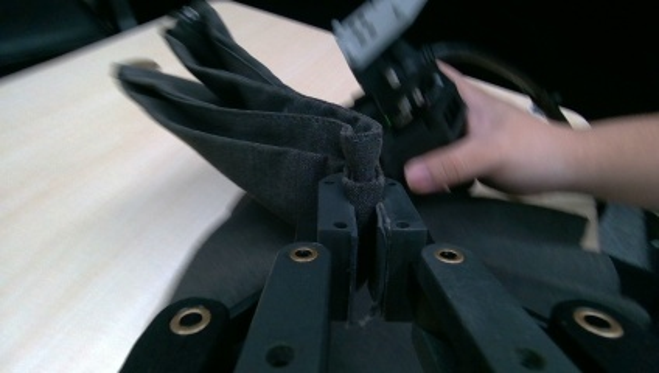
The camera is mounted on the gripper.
> Estimate the camera's range to point <148, 47>. Give it in millimetres. Answer in JSON.
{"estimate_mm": 446}
> Estimate the camera's range to point <27, 288>. Give it in millimetres. Answer in JSON.
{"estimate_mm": 216}
> Estimate the camera's range to point <369, 205>. Give it in millimetres. Answer in JSON.
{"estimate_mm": 95}
> Estimate the camera's range to point <103, 145>. Give it in millimetres. Answer in JSON.
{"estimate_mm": 313}
> Estimate the camera's range to point <415, 86>. Give it in millimetres. Answer in JSON.
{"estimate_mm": 183}
